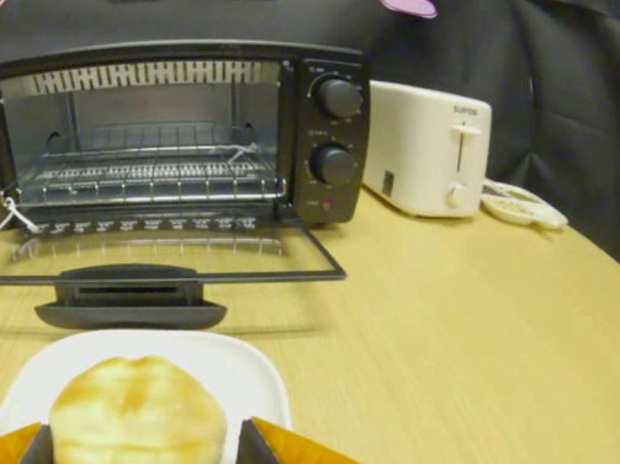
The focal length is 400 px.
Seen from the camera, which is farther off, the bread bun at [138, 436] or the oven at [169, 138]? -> the oven
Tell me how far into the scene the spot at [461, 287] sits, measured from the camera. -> 33.9 centimetres
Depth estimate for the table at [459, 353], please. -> 25.0 centimetres
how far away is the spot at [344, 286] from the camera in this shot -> 31.1 centimetres
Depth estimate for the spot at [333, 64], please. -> 30.7 centimetres
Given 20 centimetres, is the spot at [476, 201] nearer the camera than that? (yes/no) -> no
